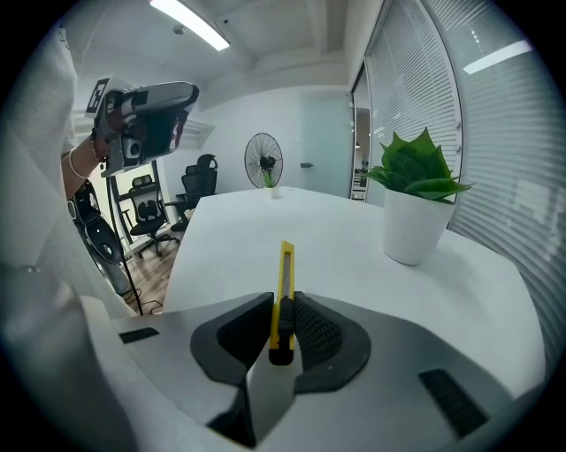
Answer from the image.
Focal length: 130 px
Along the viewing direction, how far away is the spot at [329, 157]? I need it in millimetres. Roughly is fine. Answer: ~2141 millimetres
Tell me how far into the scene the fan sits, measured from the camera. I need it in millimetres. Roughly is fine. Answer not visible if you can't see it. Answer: ~1739 millimetres
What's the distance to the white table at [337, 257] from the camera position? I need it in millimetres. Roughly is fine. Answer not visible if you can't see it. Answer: ~193 millimetres
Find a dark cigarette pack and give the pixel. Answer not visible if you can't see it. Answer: not visible
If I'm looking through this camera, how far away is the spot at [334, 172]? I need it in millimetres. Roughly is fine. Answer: ~2221 millimetres
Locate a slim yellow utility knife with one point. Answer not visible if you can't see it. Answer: [285, 290]
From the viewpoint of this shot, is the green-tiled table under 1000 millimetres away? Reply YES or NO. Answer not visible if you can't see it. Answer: not visible
